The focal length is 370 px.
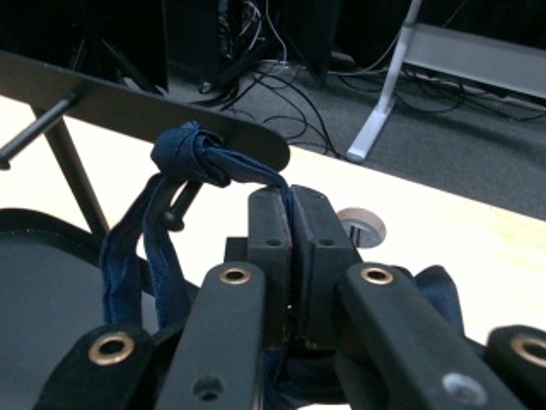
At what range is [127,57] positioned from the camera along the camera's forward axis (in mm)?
1235

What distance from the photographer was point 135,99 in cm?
13.6

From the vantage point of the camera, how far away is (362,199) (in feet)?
1.232

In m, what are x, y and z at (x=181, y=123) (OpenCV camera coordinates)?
(-0.034, -0.030, 0.137)

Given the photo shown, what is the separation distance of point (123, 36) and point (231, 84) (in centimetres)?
59.4

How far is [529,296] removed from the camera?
30.9 centimetres

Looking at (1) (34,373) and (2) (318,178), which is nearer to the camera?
(1) (34,373)

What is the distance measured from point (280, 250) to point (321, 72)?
1578 mm

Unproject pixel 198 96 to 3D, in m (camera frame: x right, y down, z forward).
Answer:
(-0.336, -0.489, 1.656)

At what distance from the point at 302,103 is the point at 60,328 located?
1.543 metres

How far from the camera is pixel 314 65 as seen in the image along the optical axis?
1.569 m

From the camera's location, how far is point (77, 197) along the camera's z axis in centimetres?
21.5

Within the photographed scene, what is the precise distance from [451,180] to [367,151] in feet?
1.017

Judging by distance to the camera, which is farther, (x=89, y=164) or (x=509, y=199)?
(x=509, y=199)

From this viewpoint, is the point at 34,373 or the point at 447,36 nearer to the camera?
the point at 34,373

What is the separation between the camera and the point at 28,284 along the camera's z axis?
0.938ft

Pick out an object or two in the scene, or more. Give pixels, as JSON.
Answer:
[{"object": "round cable grommet", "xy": [360, 224]}]

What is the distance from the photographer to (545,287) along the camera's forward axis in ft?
1.036
